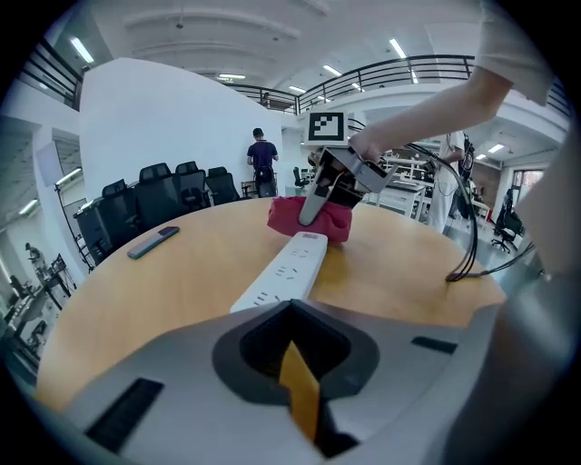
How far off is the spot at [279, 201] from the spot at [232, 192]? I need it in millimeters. As the crow flies, the spot at [232, 192] to the spot at [279, 201] is 2444 mm.
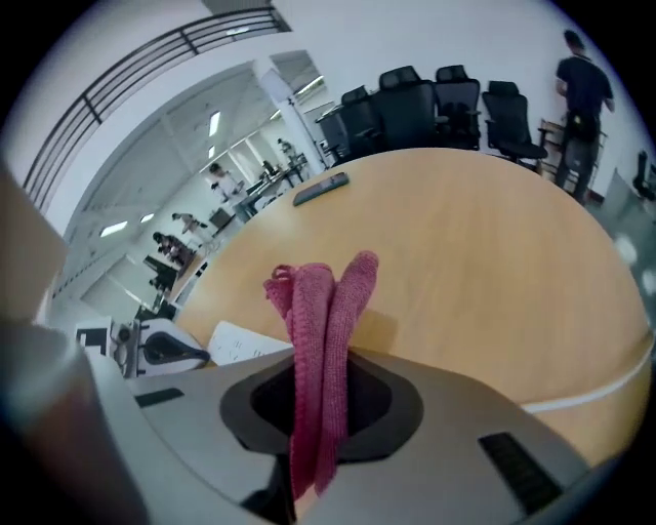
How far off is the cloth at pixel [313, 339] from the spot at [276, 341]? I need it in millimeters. As the crow flies, the spot at [276, 341] to the cloth at pixel [313, 339] is 123 mm.
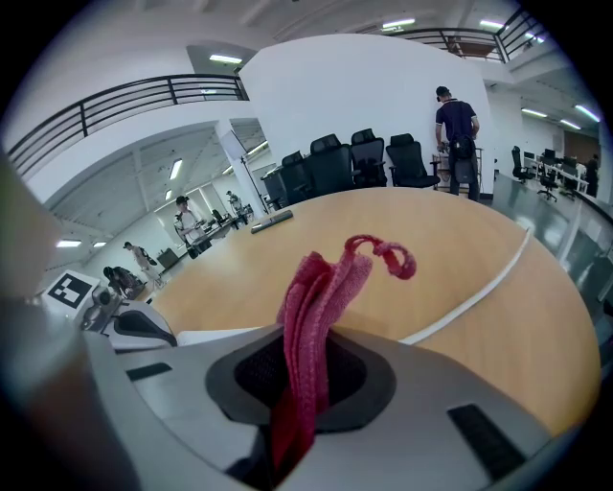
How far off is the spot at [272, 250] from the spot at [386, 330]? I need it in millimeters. As the crow flies, the spot at [386, 330] to the spot at [272, 250] is 281 mm.
